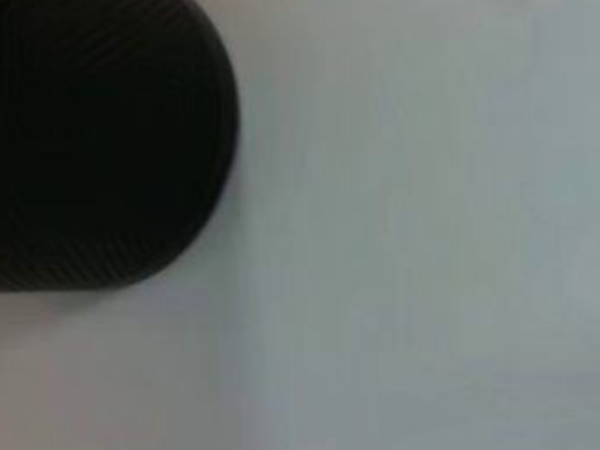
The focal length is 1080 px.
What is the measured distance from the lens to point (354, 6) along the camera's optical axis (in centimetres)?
23.6

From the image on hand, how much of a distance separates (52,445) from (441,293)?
4.19 inches

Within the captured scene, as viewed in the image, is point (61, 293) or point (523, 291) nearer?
point (523, 291)

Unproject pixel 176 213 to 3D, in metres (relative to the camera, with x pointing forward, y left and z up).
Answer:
(0.236, 0.027, 0.003)

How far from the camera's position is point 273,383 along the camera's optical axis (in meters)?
0.241

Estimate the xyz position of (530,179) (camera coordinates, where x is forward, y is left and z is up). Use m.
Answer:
(0.217, -0.047, 0.009)

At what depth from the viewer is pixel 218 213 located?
0.249 meters

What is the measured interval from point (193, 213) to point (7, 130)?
6.5 cm

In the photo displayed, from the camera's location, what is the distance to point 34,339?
0.889 ft

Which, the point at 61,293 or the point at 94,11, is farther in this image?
the point at 61,293

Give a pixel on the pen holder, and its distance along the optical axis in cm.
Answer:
(9,89), 18.2 cm

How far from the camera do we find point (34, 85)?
18.7 cm

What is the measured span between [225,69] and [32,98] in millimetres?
66

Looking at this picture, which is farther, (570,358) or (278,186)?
(278,186)

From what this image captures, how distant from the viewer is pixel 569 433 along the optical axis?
0.211 meters

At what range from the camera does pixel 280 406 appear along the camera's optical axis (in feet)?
0.788

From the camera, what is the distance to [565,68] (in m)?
0.214

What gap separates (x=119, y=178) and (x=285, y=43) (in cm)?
5.4
